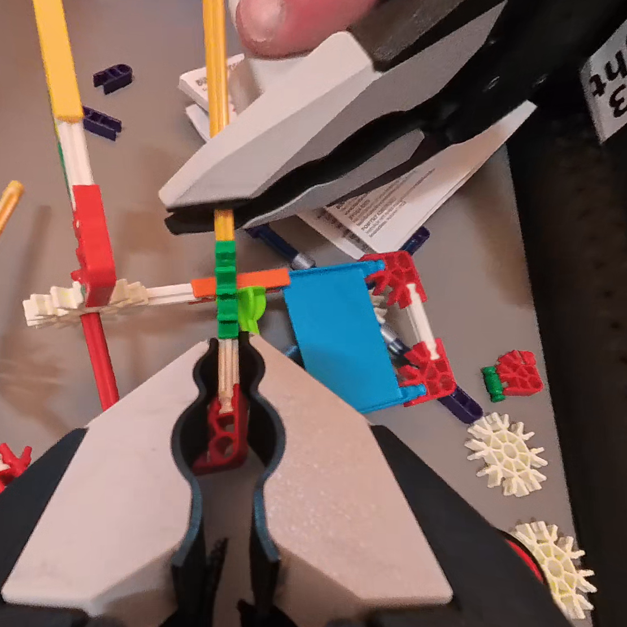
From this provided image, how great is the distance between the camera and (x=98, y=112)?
239 millimetres

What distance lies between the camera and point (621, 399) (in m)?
0.245

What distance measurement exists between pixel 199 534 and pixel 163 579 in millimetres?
10

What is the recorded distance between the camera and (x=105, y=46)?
0.281 metres

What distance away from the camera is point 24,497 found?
0.216ft

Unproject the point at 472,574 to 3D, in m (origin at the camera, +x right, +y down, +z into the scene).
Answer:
(0.022, 0.039, 0.066)

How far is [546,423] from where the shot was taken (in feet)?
0.802

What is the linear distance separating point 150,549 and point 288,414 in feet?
0.138

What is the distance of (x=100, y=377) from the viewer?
12.5cm

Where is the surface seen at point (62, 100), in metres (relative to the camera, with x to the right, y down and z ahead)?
(-0.060, -0.049, 0.107)

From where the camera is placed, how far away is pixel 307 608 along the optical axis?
0.063m

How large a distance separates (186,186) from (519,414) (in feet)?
0.636

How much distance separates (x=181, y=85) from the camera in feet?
0.853

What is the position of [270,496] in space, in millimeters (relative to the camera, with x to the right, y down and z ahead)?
(-8, 32, 74)

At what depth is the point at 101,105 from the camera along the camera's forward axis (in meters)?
0.251

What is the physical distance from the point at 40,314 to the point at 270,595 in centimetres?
10.5
